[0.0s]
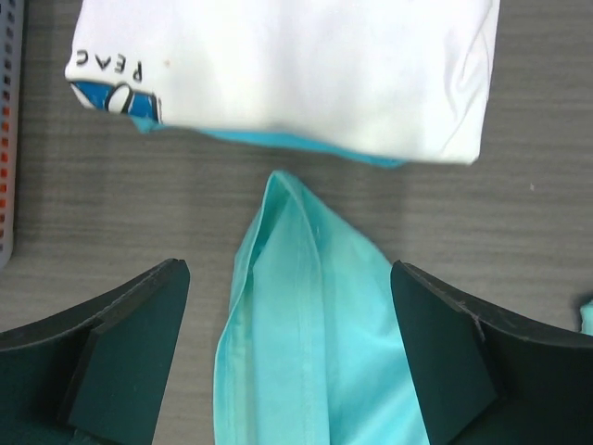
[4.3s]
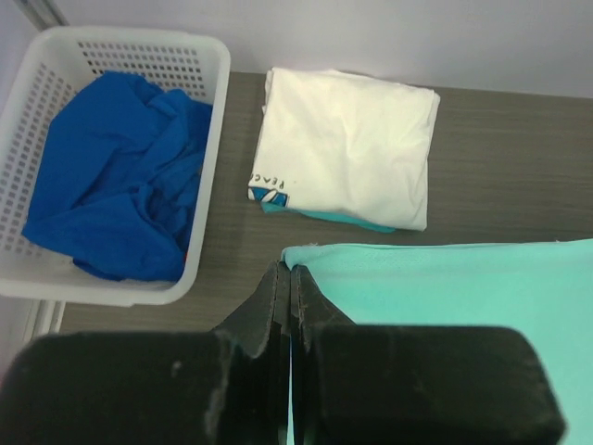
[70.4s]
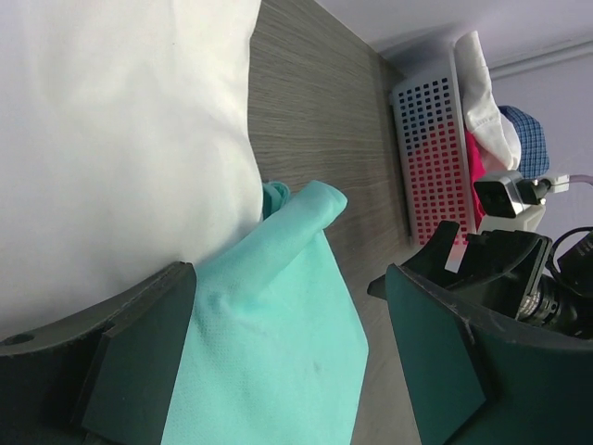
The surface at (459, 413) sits 8.3 cm from the camera.
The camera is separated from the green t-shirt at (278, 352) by 20.4 cm.
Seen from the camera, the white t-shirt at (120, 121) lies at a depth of 12.4 cm.
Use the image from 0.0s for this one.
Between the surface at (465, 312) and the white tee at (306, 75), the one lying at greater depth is the white tee at (306, 75).
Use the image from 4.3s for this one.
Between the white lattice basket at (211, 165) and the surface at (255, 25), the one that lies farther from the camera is the surface at (255, 25).
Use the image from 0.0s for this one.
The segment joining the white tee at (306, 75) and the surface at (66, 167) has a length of 18.9 cm.
